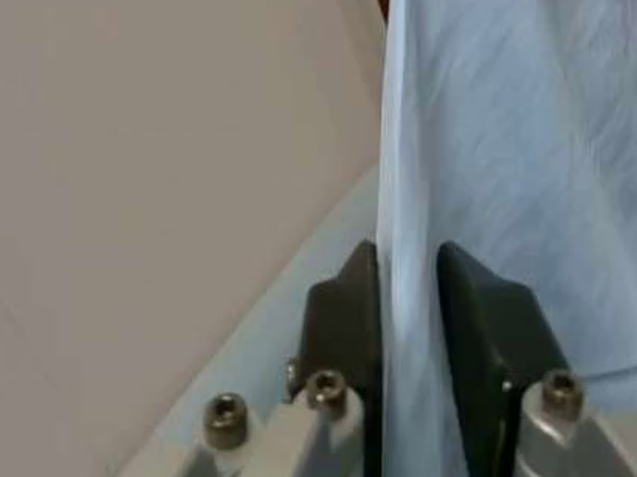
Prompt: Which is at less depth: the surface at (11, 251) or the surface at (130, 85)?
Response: The surface at (11, 251).

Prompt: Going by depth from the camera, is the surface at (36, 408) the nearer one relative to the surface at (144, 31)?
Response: Yes.

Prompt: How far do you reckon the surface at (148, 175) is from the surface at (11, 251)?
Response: 166 mm.

